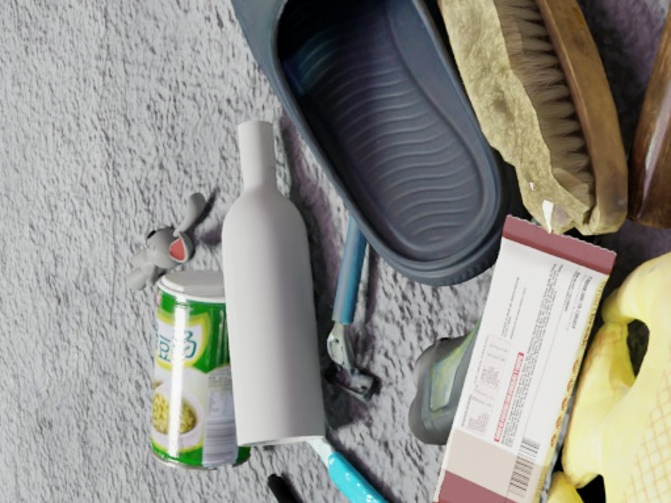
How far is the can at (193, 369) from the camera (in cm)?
78.4
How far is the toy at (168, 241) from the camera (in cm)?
84.7
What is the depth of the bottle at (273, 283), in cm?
73.0
